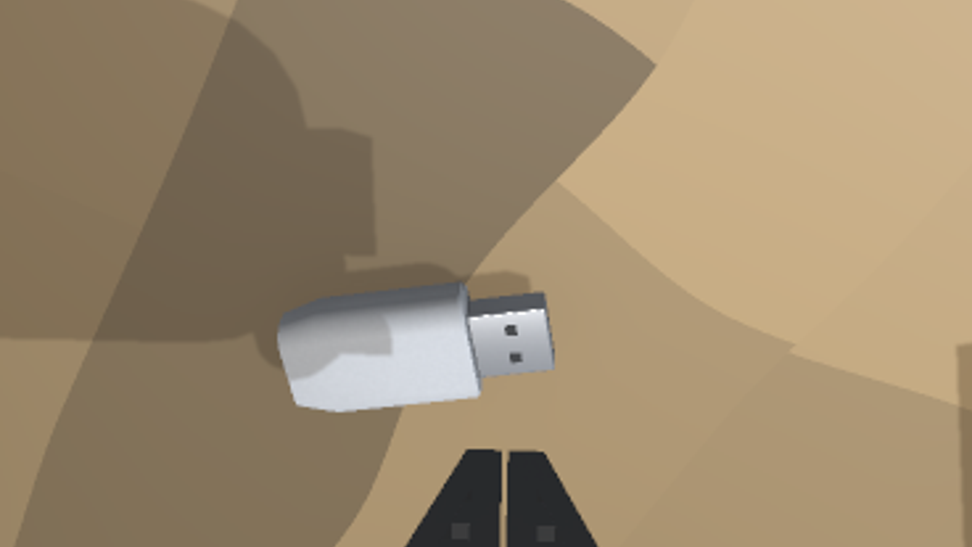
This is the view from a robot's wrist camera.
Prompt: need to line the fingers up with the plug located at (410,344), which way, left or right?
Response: left

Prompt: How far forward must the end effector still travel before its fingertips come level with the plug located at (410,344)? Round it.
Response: around 0.03 metres

